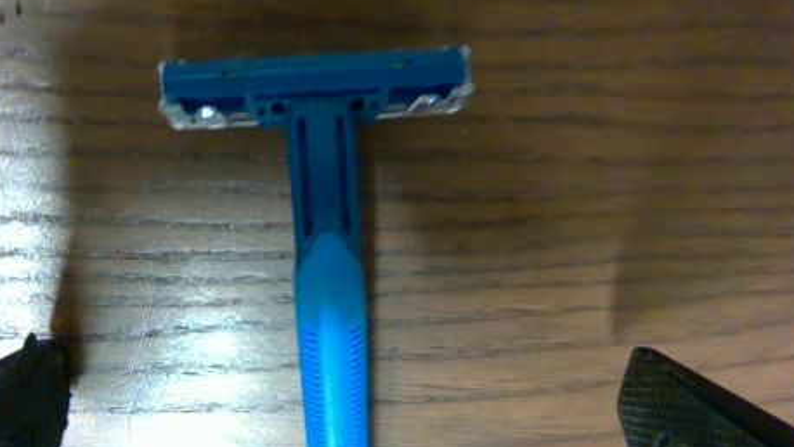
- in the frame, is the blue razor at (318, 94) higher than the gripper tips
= yes
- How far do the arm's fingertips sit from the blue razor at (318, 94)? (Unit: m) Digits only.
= 0.051
